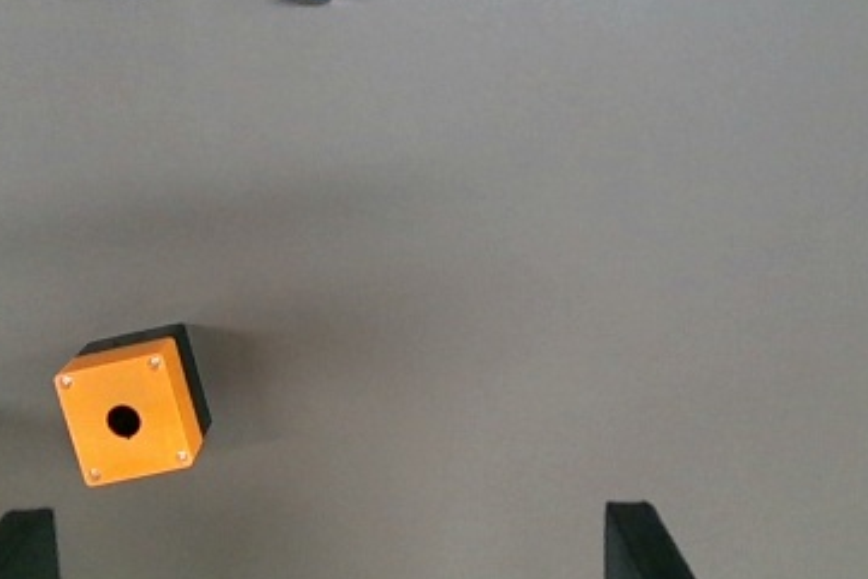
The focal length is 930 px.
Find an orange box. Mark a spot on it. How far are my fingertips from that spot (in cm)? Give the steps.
Where the fingertips would meet: at (331, 522), depth ≈ 16.4 cm
Orange box: at (133, 397), depth ≈ 58.7 cm
Ahead = object depth - fingertip depth = 58.7 - 16.4 = 42.3 cm
Right of the fingertips ≈ -15.3 cm
Down from the fingertips ≈ 7.5 cm
Distance = √(ahead² + right² + down²) = √(42.3² + (-15.3)² + 7.5²) = 45.6 cm
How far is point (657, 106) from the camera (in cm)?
61.4
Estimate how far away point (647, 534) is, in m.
0.134
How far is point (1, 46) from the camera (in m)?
0.610
